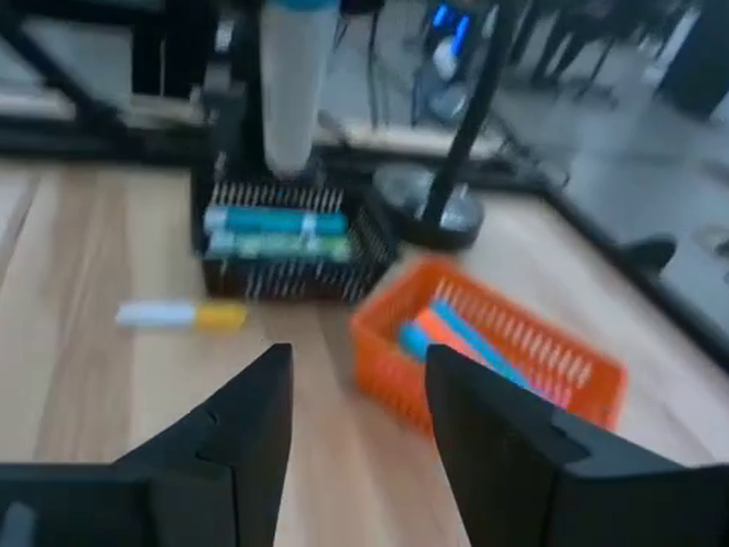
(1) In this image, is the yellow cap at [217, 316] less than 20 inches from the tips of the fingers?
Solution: Yes
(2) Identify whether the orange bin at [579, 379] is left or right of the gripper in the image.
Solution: Right
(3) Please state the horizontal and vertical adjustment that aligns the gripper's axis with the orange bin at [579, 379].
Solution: Right 6.5 inches, then down 4.9 inches
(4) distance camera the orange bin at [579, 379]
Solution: ~12.9 inches
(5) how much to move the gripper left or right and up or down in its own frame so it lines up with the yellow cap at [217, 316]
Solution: Left 3.1 inches, then down 3.7 inches
